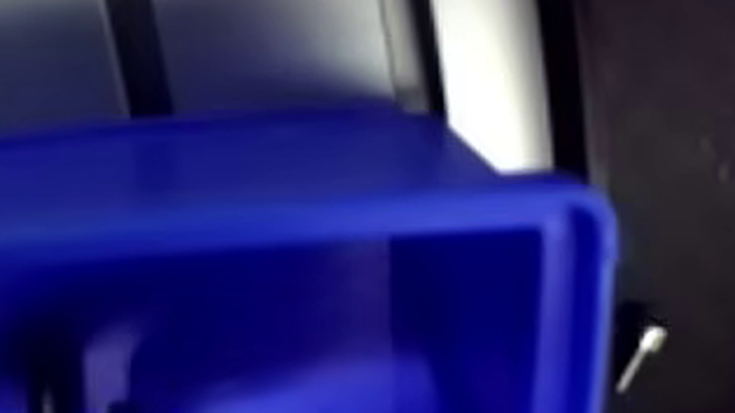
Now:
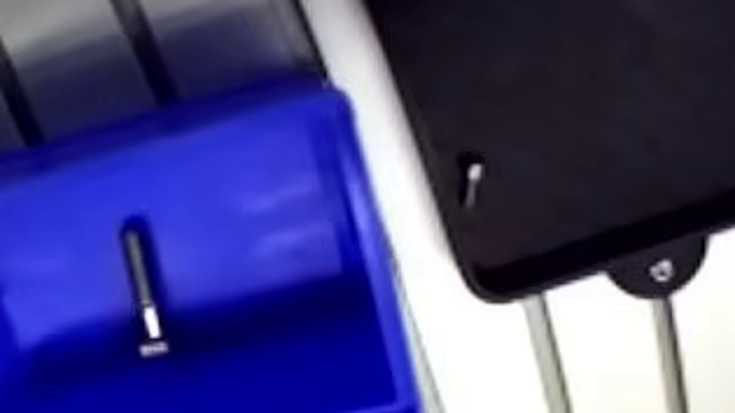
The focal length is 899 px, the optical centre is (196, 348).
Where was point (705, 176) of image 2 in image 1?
out of view
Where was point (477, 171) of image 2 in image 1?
[652, 338]
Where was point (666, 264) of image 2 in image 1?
out of view
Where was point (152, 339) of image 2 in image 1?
out of view
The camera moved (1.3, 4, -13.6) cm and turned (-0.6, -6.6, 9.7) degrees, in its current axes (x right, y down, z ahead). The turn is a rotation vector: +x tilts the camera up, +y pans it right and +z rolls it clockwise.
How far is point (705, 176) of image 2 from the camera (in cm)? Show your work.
Same point in image 1: out of view, so can't triangulate
Depth by eye ≈ 28.2 cm
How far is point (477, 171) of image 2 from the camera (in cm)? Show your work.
Same point in image 1: (652, 338)
Lens distortion: too large to triangulate
Depth by eye ≈ 28.6 cm
